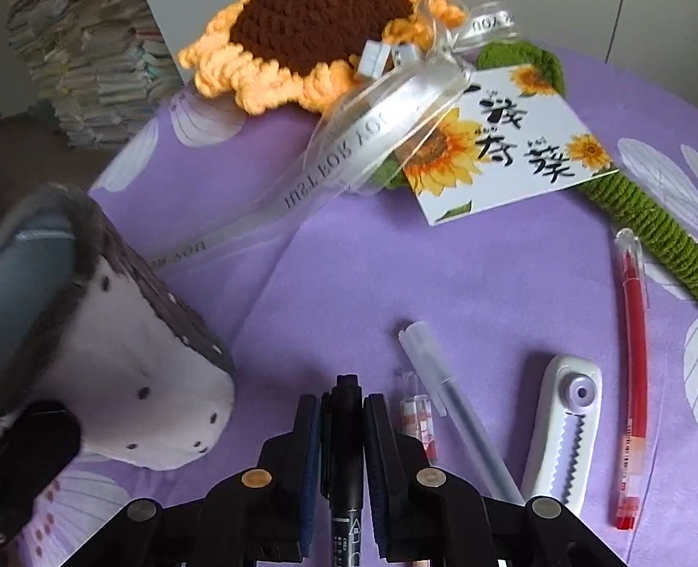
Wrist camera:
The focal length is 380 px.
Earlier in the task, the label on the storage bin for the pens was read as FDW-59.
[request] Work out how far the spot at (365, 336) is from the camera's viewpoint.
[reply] The spot at (365, 336) sits 0.155 meters from the camera.
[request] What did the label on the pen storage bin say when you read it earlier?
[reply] The label on the pen storage bin said FDW-59.
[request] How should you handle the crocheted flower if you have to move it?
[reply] I should grip it gently by its green stem so the ribbon and card don't get snagged.
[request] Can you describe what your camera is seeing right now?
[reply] My gripper is holding a black pen over a purple floral tablecloth, with other pens, a small white cutter-like tool, a crocheted sunflower with a ribbon and card, and a fuzzy grey and white container around it.
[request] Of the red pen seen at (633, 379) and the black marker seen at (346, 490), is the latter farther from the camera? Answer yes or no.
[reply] no
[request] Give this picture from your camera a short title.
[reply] Stationery and a Crocheted Sunflower
